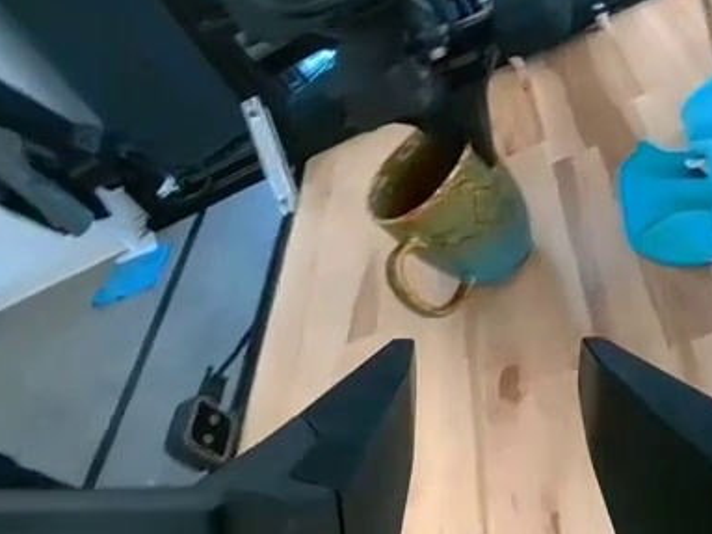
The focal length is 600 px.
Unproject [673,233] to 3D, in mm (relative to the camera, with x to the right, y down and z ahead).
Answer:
(223, -23, 396)

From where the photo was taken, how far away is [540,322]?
1.428 feet

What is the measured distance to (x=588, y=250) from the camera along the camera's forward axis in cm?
45.4

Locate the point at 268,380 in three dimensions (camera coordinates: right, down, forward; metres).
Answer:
(-0.077, 0.104, 0.573)

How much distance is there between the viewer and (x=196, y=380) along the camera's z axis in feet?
7.33

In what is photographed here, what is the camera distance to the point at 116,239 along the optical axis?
131.14 inches

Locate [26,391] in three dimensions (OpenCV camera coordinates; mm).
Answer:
(-1438, 552, 2928)

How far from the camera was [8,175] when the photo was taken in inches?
106.06

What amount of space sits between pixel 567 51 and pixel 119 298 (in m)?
2.74

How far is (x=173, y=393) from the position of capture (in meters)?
2.26

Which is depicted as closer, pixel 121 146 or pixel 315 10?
pixel 315 10

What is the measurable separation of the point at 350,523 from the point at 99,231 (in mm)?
3485

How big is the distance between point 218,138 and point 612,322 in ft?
9.96

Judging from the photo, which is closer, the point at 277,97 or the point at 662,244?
the point at 662,244

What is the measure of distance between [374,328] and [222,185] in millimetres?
447

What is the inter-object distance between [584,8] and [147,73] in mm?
2714

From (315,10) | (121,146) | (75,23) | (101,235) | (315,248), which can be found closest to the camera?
(315,10)

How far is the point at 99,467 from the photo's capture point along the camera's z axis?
2216 mm

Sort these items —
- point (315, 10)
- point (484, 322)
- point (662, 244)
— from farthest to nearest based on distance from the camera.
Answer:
1. point (484, 322)
2. point (662, 244)
3. point (315, 10)

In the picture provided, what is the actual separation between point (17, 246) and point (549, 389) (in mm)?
3491

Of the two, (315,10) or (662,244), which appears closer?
(315,10)

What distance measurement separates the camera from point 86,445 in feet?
7.76

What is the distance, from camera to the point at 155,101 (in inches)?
121.37
